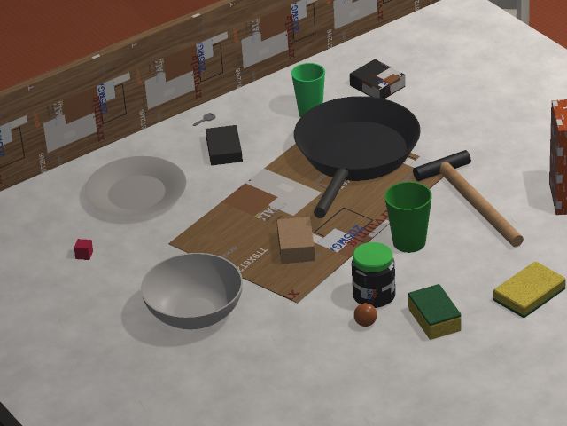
distance camera to the cup at column 408, row 215 - 3.62 meters
the bowl at column 192, row 289 z-depth - 3.62 meters
the hammer at column 468, row 192 depth estimate - 3.77 meters
the hammer at column 468, row 192–the cup at column 408, row 215 distance - 0.20 meters
the box at column 223, row 145 depth from viewpoint - 3.94 meters
